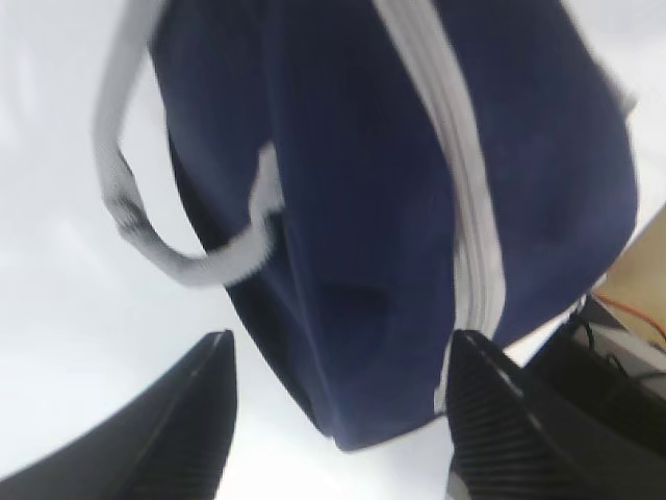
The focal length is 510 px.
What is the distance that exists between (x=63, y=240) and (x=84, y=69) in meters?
0.13

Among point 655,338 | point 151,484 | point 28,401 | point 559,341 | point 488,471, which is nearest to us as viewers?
point 151,484

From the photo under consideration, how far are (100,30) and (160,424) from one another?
393mm

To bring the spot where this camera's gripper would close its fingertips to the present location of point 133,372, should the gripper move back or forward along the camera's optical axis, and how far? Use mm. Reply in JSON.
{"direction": "forward", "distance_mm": 254}

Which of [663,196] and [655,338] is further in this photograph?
[655,338]

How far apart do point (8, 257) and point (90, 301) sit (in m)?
0.07

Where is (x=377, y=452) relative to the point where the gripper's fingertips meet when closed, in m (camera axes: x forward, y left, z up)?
(0.253, -0.030, -0.127)

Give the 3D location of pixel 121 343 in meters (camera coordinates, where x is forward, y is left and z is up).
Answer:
(0.376, 0.154, -0.080)

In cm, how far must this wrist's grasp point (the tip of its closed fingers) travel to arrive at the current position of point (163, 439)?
5.3

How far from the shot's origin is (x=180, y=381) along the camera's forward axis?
0.301ft

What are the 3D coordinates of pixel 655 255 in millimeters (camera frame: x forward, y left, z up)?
(1219, -759, -53)

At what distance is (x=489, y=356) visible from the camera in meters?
0.10

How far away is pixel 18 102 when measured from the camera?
1.277ft

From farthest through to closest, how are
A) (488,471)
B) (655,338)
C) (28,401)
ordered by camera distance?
(655,338) > (28,401) > (488,471)

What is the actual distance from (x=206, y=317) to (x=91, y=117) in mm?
173

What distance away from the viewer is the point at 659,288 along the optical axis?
3.997ft

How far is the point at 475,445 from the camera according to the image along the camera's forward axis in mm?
101

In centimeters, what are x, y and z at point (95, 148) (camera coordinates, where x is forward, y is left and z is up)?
(37.8, 17.4, 6.2)

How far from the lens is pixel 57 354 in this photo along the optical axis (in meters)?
0.37

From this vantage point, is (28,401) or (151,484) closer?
(151,484)

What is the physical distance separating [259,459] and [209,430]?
0.989 feet

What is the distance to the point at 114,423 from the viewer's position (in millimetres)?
79

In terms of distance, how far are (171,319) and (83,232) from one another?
3.60 inches

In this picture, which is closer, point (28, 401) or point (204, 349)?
point (204, 349)

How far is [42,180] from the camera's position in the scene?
0.39 metres

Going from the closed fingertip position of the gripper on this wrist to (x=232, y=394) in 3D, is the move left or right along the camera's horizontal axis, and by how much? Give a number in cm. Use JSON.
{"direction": "left", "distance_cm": 2.5}

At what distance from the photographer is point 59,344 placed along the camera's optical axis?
1.231 feet
